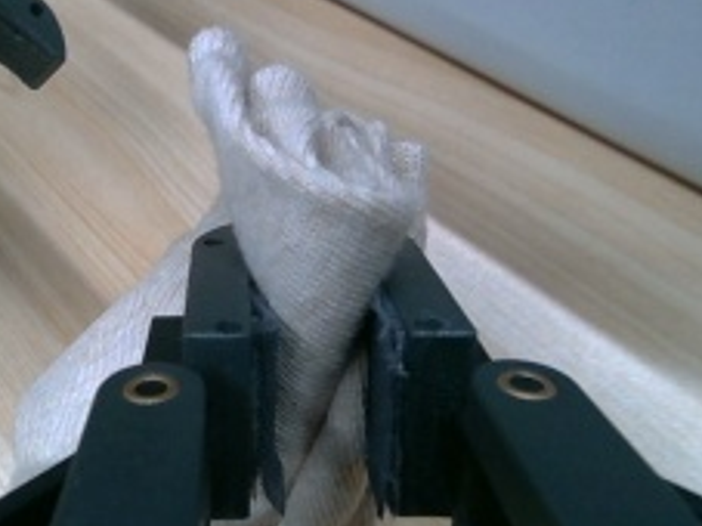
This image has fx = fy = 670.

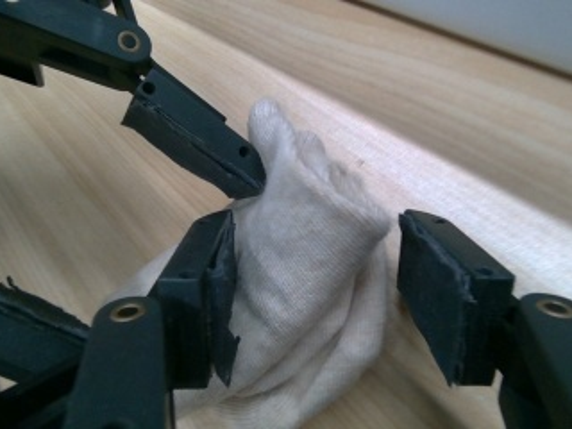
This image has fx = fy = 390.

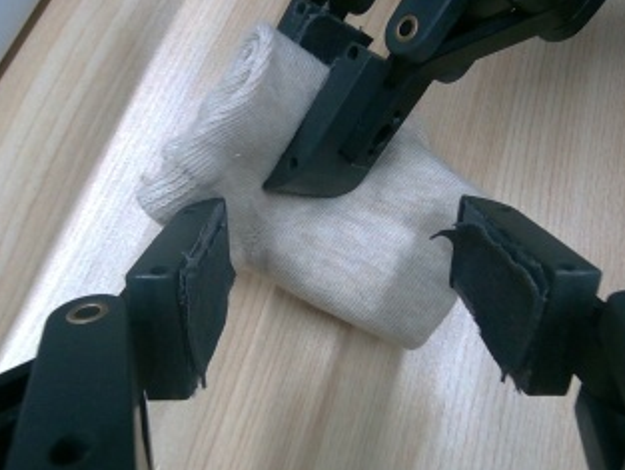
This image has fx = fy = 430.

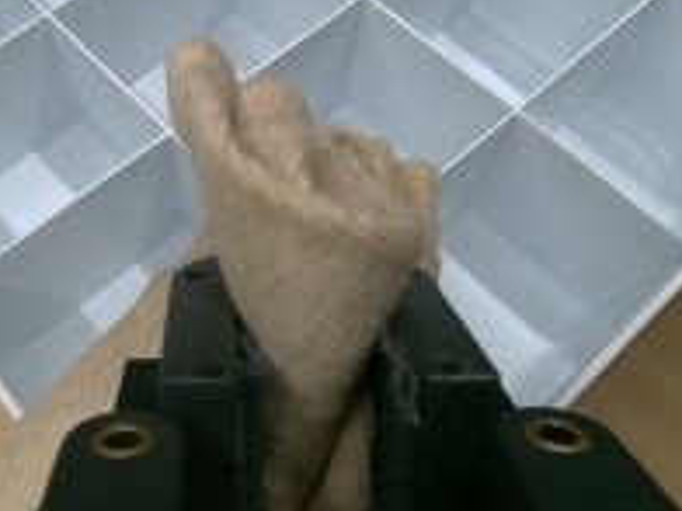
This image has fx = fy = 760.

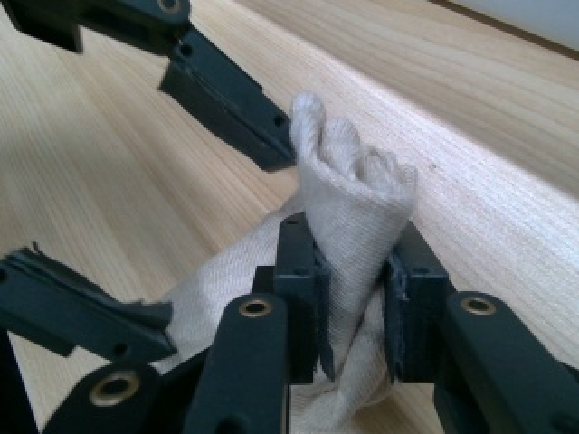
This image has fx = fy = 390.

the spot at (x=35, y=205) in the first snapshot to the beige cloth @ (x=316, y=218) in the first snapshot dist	15 centimeters.
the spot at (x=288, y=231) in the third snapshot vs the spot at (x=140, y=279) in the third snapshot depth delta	5 centimeters.
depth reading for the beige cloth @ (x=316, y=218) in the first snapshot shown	8 centimeters.
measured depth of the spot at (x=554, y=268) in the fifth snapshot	10 centimeters.
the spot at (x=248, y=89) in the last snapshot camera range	10 centimeters.
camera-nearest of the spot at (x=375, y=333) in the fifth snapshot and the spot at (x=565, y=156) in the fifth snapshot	The spot at (x=375, y=333) in the fifth snapshot.
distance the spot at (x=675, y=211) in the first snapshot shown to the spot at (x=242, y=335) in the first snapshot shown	14 centimeters.
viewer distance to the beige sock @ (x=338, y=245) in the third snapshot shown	11 centimeters.
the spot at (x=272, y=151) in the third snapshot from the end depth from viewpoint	10 centimeters.
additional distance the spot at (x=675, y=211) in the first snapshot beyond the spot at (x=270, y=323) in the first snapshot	9 centimeters.
